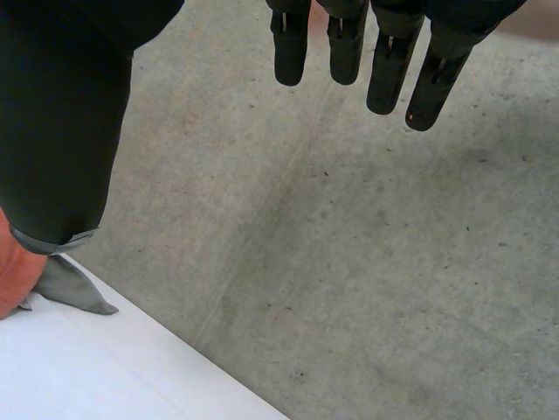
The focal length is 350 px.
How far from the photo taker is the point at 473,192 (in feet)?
1.934

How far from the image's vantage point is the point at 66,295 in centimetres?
59.2

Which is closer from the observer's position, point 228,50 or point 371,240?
point 371,240

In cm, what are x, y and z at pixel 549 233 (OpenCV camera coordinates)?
(44.2, 4.2, 55.1)

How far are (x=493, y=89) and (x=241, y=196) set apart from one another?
19.78 inches

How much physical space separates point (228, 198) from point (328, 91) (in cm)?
29.5

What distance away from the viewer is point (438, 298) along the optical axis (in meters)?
0.579

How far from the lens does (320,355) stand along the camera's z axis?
0.616m

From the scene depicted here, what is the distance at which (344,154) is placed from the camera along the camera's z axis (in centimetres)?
66.0

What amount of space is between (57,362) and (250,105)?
0.555 metres

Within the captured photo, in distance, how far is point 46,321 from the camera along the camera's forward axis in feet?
1.698

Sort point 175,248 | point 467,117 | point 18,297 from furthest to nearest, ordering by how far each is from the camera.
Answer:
point 175,248
point 467,117
point 18,297

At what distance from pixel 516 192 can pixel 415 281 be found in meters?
0.224

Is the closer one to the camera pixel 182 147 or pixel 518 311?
pixel 518 311

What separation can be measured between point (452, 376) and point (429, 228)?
0.243 meters

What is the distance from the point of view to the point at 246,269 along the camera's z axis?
67.7 cm

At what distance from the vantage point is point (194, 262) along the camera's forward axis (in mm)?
708

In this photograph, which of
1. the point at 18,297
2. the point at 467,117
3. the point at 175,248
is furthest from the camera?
the point at 175,248

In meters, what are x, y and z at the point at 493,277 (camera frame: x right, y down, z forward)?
(0.358, 0.116, 0.562)

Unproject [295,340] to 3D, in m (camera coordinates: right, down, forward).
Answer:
(0.035, 0.245, 0.631)

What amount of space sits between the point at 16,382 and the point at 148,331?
0.894ft

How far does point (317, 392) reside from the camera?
23.93 inches
